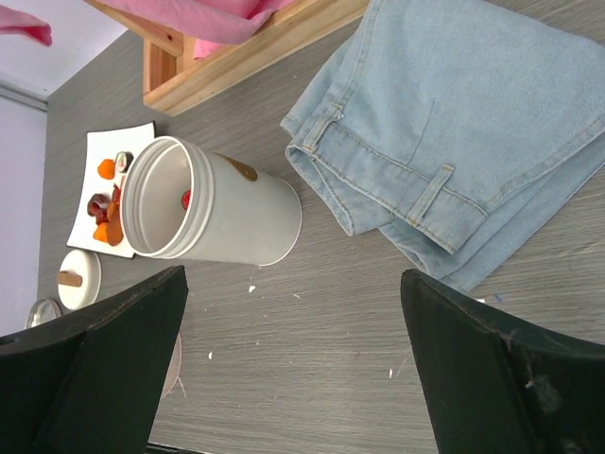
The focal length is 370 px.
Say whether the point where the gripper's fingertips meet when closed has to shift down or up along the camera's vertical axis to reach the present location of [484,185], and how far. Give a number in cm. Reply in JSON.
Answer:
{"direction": "up", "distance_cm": 5.2}

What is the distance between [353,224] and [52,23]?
73.3 cm

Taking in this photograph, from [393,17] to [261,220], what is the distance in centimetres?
22.6

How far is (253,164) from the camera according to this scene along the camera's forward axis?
1.522 feet

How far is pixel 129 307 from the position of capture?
0.331ft

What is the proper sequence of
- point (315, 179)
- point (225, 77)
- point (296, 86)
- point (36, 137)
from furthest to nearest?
point (36, 137), point (225, 77), point (296, 86), point (315, 179)

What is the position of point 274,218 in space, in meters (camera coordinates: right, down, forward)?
(-0.023, -0.012, 0.374)

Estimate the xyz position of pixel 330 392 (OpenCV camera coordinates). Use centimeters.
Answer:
(3.3, 16.1, 36.8)

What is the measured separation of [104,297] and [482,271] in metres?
0.582

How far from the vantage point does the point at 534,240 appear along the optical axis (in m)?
0.286

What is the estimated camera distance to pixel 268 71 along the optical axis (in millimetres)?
468

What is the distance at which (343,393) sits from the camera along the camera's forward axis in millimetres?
360

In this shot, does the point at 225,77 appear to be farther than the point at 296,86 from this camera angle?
Yes

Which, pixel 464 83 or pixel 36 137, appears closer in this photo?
pixel 464 83

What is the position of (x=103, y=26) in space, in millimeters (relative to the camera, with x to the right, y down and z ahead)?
(-370, -391, 699)

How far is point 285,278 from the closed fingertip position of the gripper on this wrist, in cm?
26.9

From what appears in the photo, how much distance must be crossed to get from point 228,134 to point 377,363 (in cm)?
33.9

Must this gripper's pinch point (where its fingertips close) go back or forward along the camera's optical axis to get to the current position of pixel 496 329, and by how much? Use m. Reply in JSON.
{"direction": "back", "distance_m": 0.066}

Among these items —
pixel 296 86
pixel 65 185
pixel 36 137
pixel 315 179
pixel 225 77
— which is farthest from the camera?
pixel 36 137

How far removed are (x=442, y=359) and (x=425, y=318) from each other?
0.63 inches

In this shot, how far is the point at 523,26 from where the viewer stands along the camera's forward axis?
28.6cm

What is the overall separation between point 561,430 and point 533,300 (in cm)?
25.9

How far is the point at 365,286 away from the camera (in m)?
0.361

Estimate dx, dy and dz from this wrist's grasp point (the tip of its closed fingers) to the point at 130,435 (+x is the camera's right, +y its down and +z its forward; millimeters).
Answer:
(-44, 39, -47)

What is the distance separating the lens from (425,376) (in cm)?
12.1

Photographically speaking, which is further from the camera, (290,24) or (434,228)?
(290,24)

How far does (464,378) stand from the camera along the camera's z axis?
94mm
